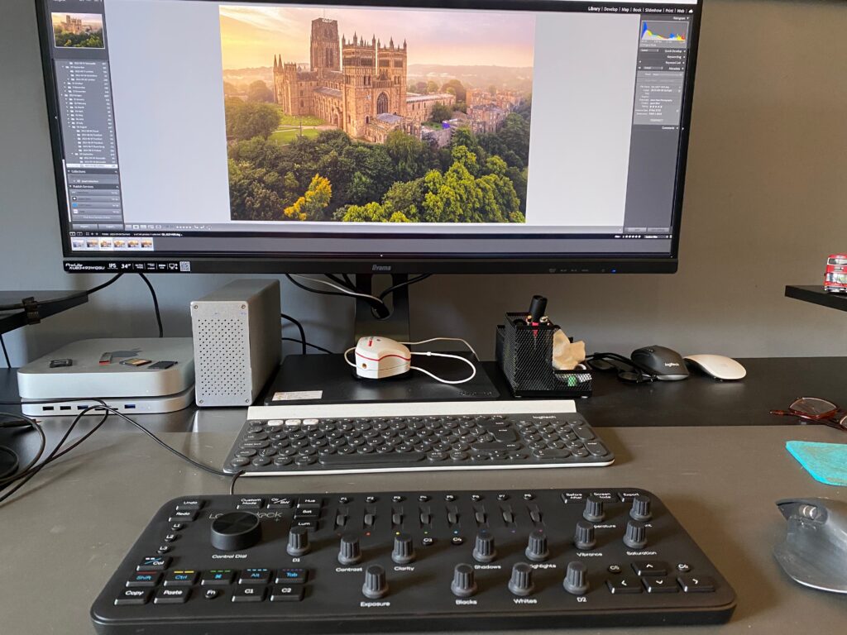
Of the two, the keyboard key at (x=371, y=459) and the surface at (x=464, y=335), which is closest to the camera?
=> The keyboard key at (x=371, y=459) is closer.
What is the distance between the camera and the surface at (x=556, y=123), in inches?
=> Roughly 37.1 inches from the viewpoint.
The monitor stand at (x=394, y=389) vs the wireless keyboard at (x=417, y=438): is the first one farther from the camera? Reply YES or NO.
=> YES.
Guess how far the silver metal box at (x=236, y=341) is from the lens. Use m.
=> Maybe 0.889 metres.
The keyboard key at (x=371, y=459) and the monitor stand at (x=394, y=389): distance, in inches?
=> Somewhere around 6.8 inches.
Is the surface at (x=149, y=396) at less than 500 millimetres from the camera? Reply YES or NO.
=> NO.
